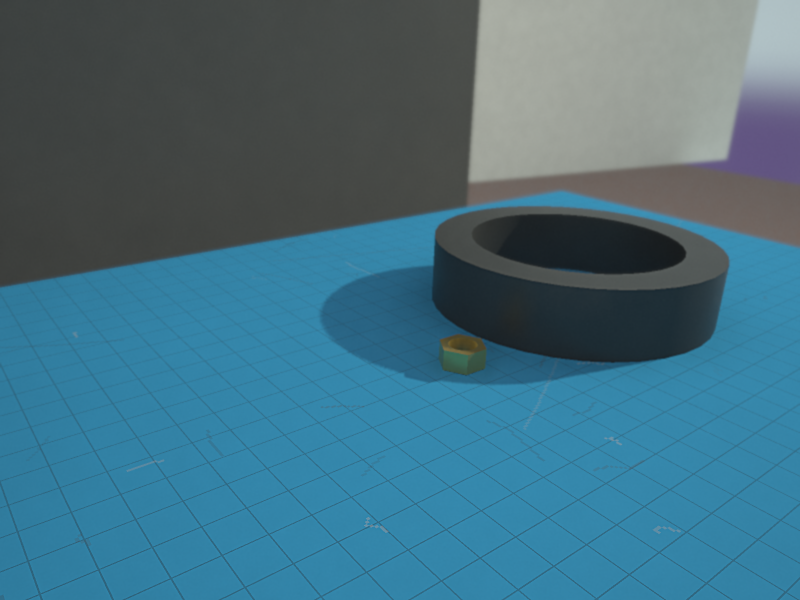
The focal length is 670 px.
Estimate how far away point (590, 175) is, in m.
4.39
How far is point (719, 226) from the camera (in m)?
3.27
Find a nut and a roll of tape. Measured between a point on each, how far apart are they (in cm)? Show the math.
Nut: at (461, 358), depth ≈ 19.5 cm
Roll of tape: at (573, 299), depth ≈ 20.1 cm
Gap in the image plane ≈ 3.8 cm
Depth gap = 20.1 − 19.5 = 0.6 cm
Total distance = √(gap in the image plane² + depth gap²) = √(3.8² + 0.6²) = 3.8 cm
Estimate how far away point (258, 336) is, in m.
0.22
